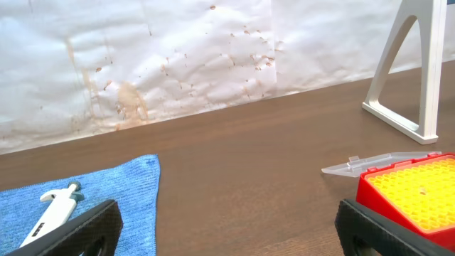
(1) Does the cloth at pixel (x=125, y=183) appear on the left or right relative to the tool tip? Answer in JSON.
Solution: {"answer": "left"}
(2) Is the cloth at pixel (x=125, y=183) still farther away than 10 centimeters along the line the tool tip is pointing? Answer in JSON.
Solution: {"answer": true}
